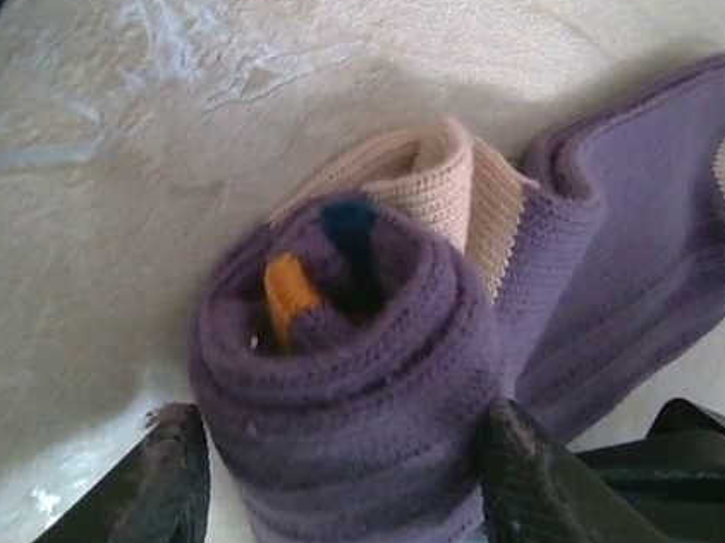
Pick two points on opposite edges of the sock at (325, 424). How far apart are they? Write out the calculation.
True size ≈ 3.8 cm
Edge pixels: (227, 466), (501, 351)
Size in pixels = √((501 - 227)² + (466 - 351)²) = 297 px
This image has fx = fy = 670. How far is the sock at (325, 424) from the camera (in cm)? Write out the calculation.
Depth = focal length × true size / size in pixels = 670 × 3.8 / 297 = 8.6 cm
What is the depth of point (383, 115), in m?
0.12
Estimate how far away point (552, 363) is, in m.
0.16
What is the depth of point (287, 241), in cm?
9.9
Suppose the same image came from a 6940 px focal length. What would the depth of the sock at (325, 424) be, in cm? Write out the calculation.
Depth = focal length × true size / size in pixels = 6940 × 3.8 / 297 = 88.8 cm
